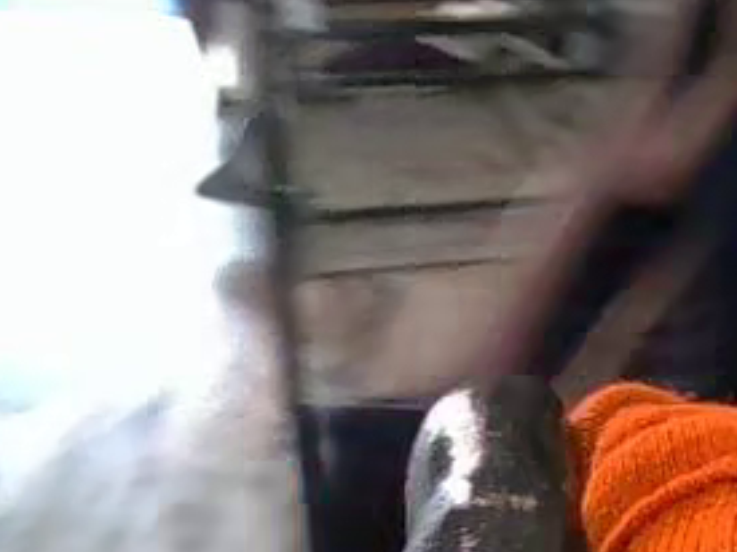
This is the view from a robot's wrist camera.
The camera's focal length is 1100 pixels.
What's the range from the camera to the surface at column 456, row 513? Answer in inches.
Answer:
roughly 2.7 inches
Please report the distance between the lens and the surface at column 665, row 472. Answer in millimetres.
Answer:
roughly 68 millimetres
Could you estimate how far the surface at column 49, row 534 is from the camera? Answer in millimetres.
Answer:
roughly 1092 millimetres
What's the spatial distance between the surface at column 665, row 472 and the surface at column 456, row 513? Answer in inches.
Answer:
roughly 0.5 inches
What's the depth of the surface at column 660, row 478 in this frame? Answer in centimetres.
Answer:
roughly 6.8 centimetres
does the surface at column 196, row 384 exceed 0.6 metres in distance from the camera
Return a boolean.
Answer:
true
